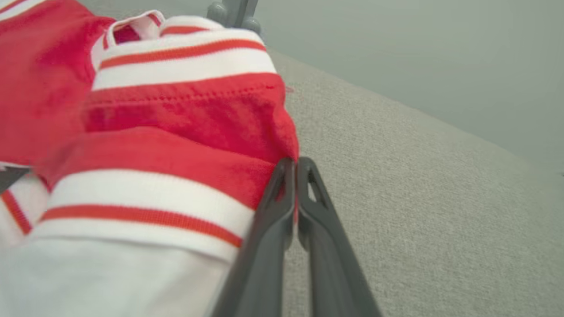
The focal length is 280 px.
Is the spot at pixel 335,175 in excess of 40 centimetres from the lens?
nope

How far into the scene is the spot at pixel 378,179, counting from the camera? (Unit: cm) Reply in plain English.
It's roughly 20.0 centimetres from the lens.

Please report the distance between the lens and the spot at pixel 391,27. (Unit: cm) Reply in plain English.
The spot at pixel 391,27 sits about 51.2 centimetres away.

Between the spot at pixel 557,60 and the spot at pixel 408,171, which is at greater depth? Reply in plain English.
It would be the spot at pixel 557,60.

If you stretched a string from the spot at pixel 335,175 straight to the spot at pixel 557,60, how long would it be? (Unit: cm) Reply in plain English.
Roughly 61.0 centimetres in a straight line.

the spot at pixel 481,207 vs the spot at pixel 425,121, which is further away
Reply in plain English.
The spot at pixel 425,121 is further away.

